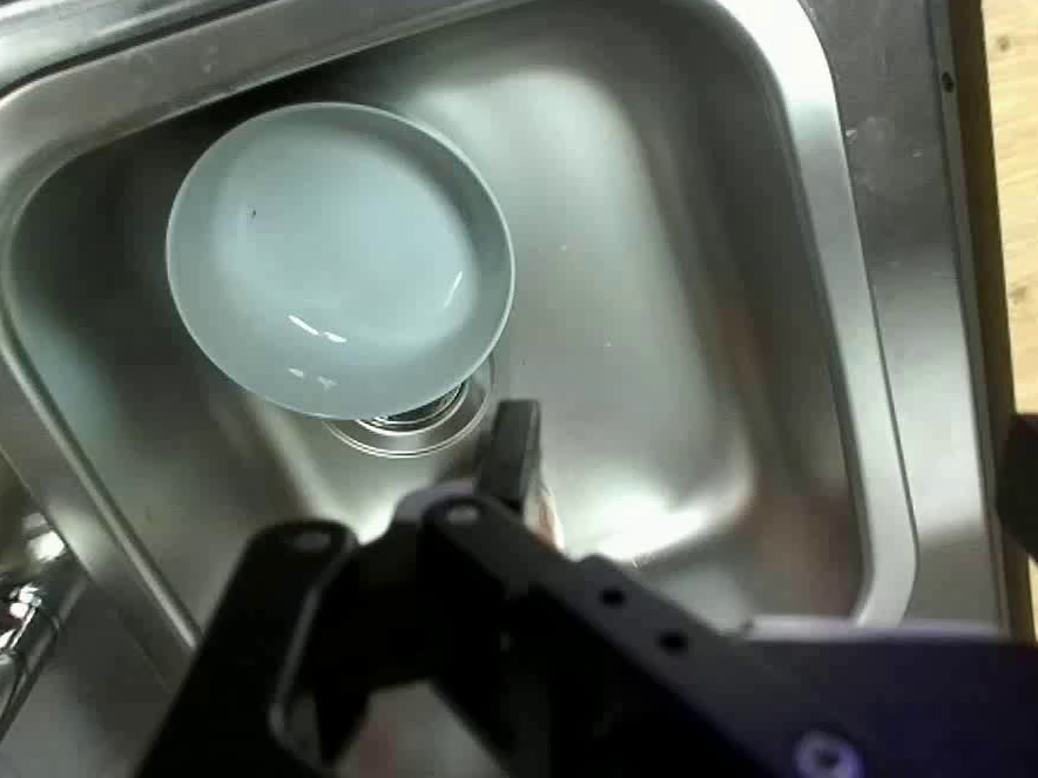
How wide must the gripper open to fit around the pale bowl?
I'd say 19.0 cm.
Checking: how far is the pale bowl from my camera right now?
About 52.6 cm.
